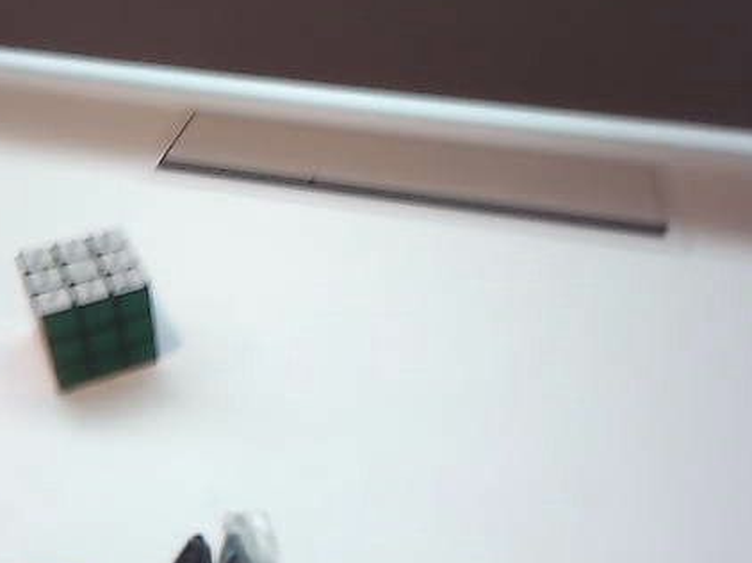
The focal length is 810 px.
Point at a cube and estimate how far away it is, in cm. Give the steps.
Position in the image: (91, 310)
Edges: (71, 238), (116, 374)
Size in the image = sqrt((116 - 71)^2 + (374 - 238)^2) = 143 px
Actual size: about 7.9 cm
Distance = focal length * actual size / size in the image = 810 * 7.9 / 143 = 44.7 cm
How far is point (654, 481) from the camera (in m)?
0.394
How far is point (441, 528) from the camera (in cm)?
37.2
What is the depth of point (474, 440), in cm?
41.4
